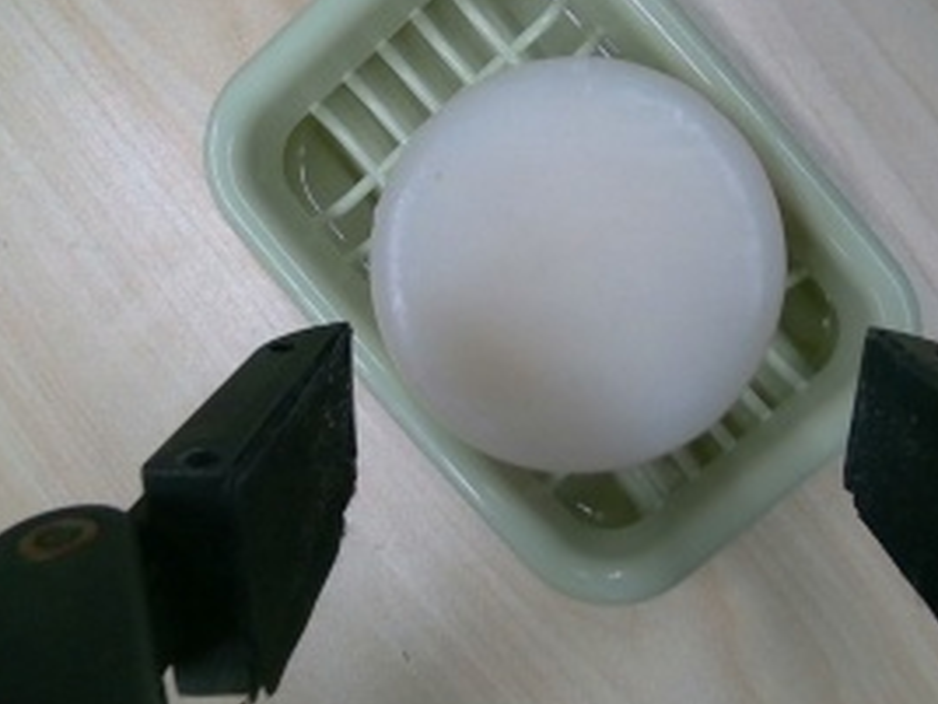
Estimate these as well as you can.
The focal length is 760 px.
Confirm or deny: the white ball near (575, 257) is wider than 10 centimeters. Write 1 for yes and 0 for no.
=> 0
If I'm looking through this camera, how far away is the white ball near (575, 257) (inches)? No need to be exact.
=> Around 5 inches.
